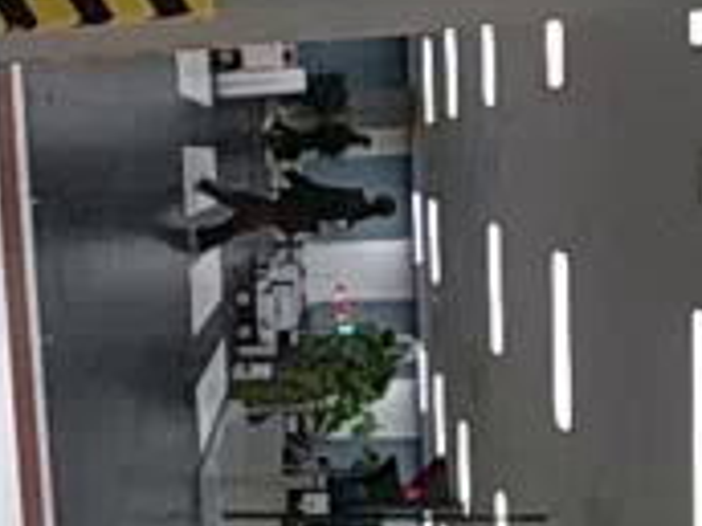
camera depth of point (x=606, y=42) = 5.318 m
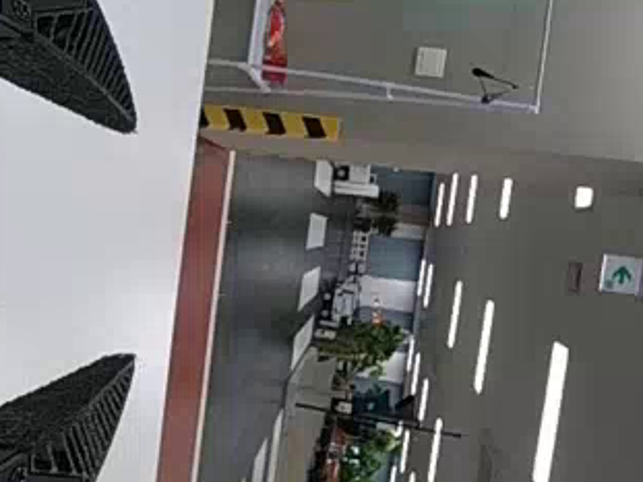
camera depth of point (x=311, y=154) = 2.603 m
